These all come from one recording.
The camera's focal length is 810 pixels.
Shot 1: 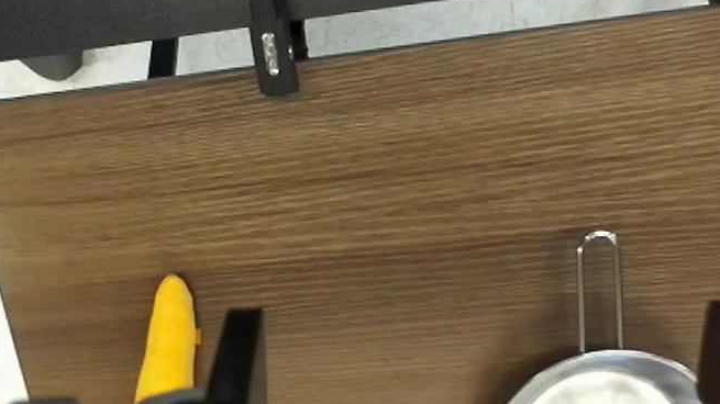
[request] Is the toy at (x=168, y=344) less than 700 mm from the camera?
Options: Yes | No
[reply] Yes
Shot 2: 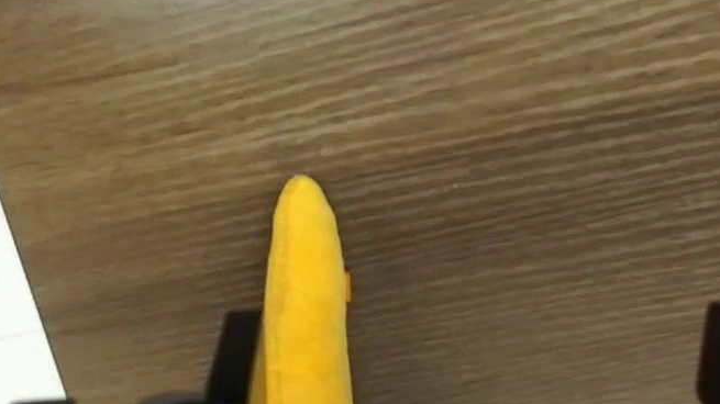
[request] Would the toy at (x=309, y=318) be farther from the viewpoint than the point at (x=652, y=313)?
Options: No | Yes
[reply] No
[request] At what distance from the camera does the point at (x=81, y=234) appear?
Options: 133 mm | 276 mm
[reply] 276 mm
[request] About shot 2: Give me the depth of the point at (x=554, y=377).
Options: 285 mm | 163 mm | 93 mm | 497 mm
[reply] 285 mm
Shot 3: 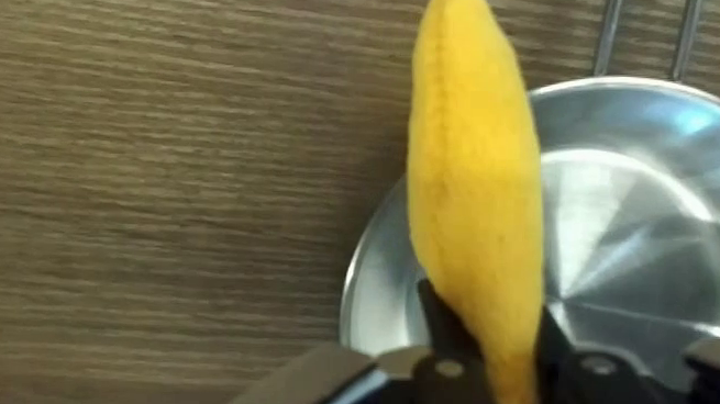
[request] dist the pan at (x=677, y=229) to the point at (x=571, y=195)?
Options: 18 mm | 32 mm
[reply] 32 mm
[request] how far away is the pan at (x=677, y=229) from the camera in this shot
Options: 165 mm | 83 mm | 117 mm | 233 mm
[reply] 233 mm
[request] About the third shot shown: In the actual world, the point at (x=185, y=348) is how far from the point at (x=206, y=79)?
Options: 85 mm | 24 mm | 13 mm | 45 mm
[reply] 85 mm
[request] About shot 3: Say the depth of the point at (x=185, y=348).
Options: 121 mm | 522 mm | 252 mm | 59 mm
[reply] 252 mm
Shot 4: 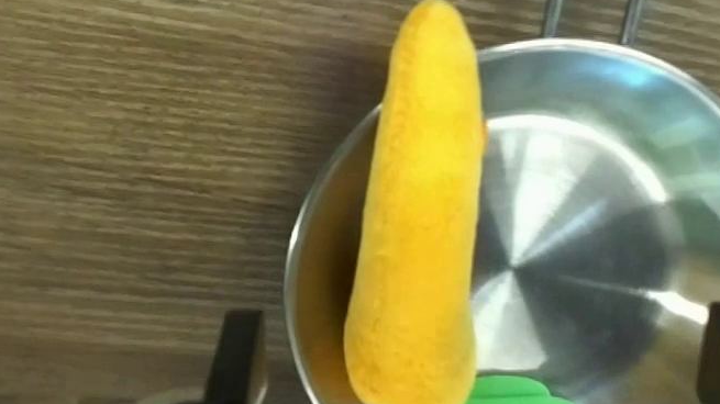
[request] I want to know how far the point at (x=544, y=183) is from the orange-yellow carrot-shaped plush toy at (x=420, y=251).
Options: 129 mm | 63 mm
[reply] 63 mm
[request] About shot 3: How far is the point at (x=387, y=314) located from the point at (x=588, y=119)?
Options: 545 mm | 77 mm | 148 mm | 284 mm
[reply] 77 mm
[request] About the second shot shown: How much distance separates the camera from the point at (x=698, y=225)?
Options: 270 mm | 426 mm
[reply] 270 mm
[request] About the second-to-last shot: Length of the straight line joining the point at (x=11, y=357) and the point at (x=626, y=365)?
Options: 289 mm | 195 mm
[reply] 195 mm
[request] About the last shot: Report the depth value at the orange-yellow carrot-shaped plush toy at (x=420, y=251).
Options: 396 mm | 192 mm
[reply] 192 mm
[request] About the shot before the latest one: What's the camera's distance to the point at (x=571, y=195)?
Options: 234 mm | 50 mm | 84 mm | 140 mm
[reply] 234 mm
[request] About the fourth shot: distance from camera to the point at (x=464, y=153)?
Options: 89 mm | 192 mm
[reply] 192 mm
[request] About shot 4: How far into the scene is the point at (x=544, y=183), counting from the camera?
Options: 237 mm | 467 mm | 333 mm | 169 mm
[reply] 237 mm
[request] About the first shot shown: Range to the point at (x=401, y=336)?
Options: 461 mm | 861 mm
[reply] 461 mm
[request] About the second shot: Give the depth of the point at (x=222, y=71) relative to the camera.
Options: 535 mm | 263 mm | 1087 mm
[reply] 263 mm
